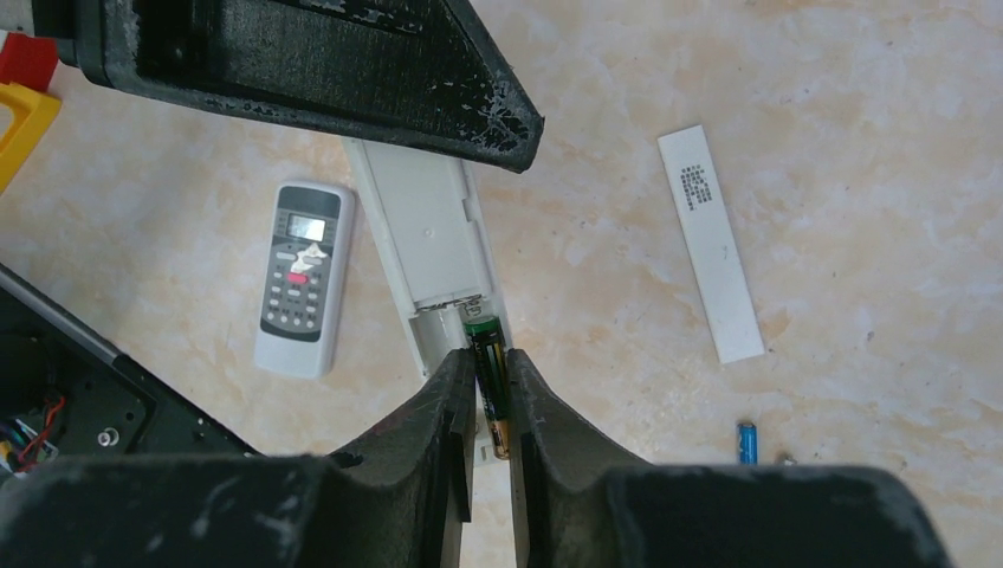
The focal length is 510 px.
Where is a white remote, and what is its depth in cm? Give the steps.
Pixel: (315, 207)
Edges: (290, 374), (318, 183)
Apparent span = √((318 − 290)² + (374 − 183)²) = 193 px
True span ≈ 13.2 cm
Distance from the camera = focal length × true span / apparent span = 510 × 13.2 / 193 = 34.9 cm
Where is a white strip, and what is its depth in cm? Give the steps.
Pixel: (698, 198)
Edges: (679, 132), (743, 357)
Apparent span = √((743 − 679)² + (357 − 132)²) = 234 px
True span ≈ 14.9 cm
Distance from the camera = focal length × true span / apparent span = 510 × 14.9 / 234 = 32.5 cm
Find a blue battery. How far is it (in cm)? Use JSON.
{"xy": [746, 428], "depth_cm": 32.2}
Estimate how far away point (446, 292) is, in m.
0.138
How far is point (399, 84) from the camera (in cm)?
10.6
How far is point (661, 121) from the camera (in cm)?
32.9
